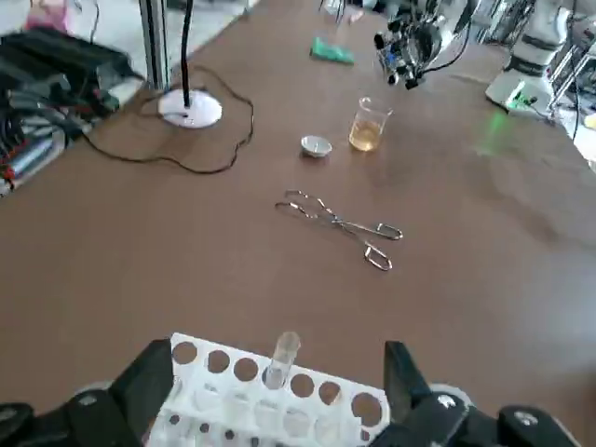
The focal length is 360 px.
Input: Please estimate the fingertips' distance from the test tube at column 281, row 354. Measure in centimeters.
Output: Distance from the claw tips to the test tube at column 281, row 354 is estimated at 16.2 centimetres.
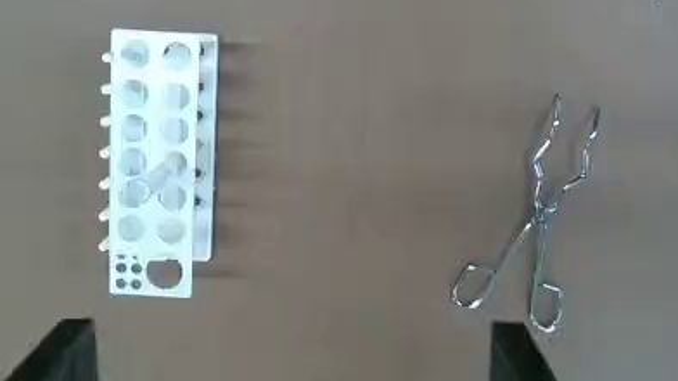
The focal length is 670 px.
Input: Please estimate the fingertips' distance from the white test tube rack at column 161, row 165. Measure in centimeters.
Output: Distance from the claw tips to the white test tube rack is estimated at 41.7 centimetres.
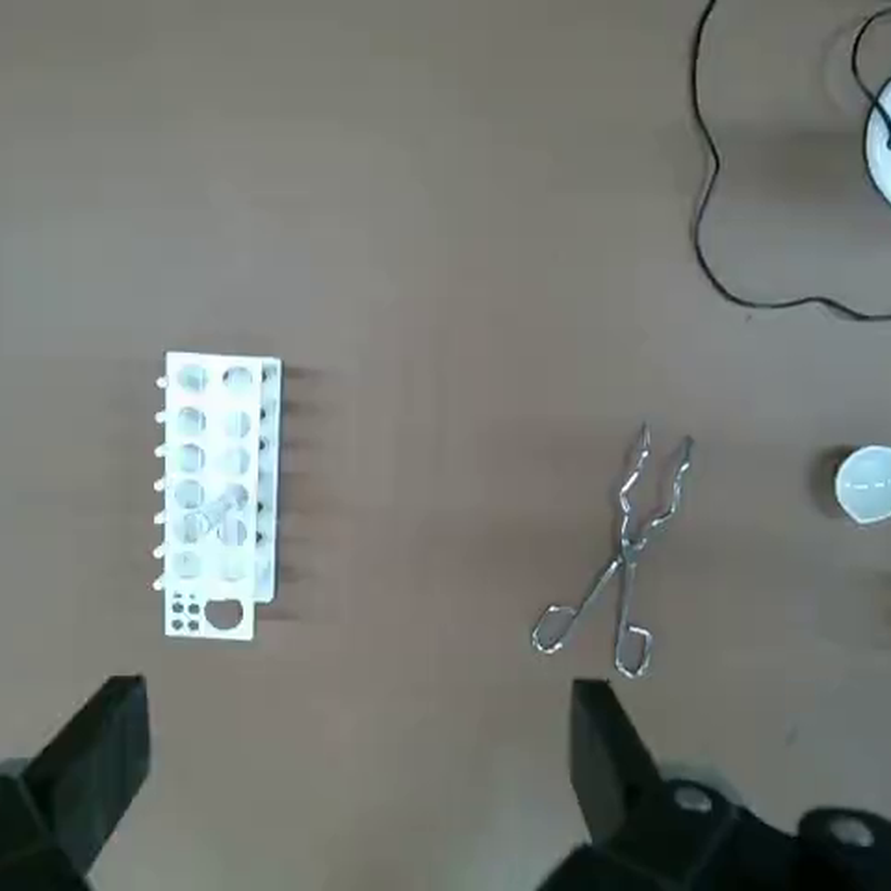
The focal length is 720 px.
Input: Please estimate the fingertips' distance from the white test tube rack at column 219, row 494. Measure in centimeters.
Output: Distance from the claw tips to the white test tube rack is estimated at 41.5 centimetres.
